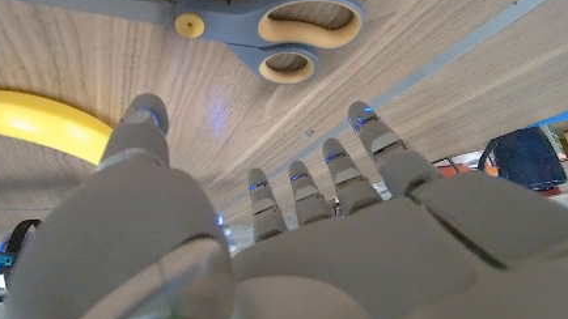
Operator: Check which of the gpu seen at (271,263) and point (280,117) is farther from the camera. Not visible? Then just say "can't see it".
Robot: can't see it
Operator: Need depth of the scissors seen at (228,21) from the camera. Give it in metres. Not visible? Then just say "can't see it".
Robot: 0.160 m.
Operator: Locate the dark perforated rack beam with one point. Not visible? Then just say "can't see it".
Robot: can't see it
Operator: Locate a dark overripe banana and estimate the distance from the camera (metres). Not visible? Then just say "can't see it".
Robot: can't see it
